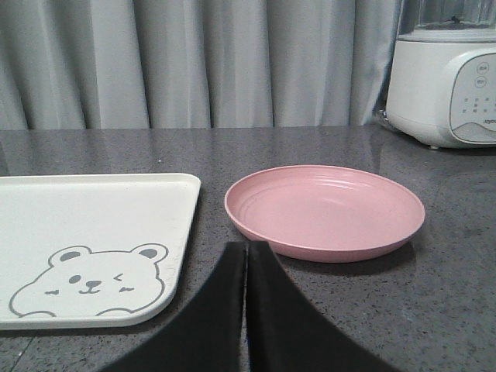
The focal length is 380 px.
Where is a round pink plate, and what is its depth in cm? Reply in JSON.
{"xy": [321, 213], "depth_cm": 41.7}
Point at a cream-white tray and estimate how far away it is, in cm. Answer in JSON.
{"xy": [94, 244], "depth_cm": 36.9}
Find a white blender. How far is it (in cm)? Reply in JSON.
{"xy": [442, 93], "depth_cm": 57.3}
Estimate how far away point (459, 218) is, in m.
0.42
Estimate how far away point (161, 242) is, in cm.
37.0
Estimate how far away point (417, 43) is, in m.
0.61
